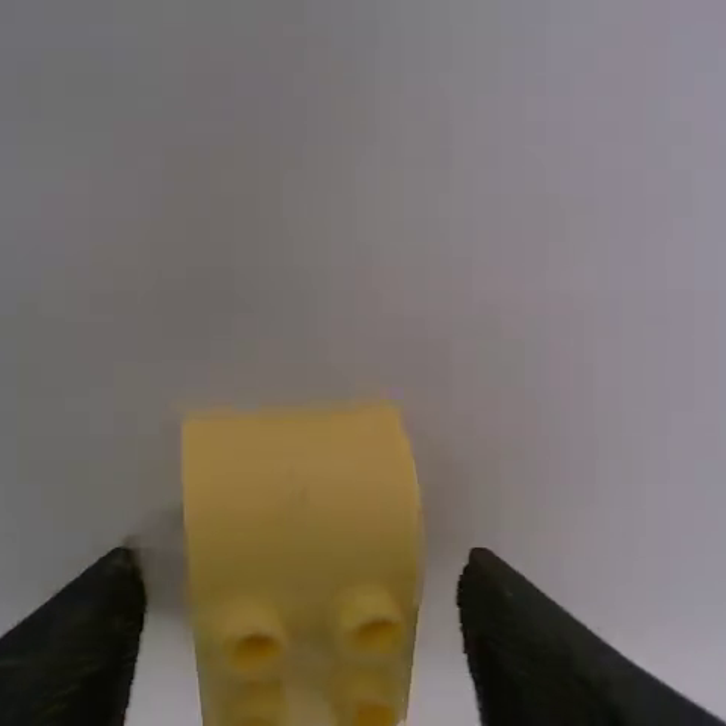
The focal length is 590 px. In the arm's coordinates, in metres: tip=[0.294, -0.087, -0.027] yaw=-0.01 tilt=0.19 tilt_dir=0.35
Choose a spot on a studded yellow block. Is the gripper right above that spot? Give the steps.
Studded yellow block: pixel (301, 522)
Where the gripper would land: (298, 583)
Gap right in the image ≈ -0.001 m
Gap up in the image ≈ 0.022 m
Image right, in the arm's axes = (cos(yaw), sin(yaw)) = (cos(-0.01), sin(-0.01)) = (1.000, -0.010)
Image up, in the arm's axes = (-sin(yaw), cos(yaw)) = (0.010, 1.000)
Move = gap right × image right + gap up × image up = -0.001 × (1.000, -0.010) + 0.022 × (0.010, 1.000) = (-0.001, 0.022) m
New position = tip + move = (0.294, -0.087) + (-0.001, 0.022) = (0.293, -0.065) m
Distance to move = √((-0.001)² + 0.022²) = 0.022 m
Lined up (within 0.02 m)? 0.022 ≥ 0.02, so no
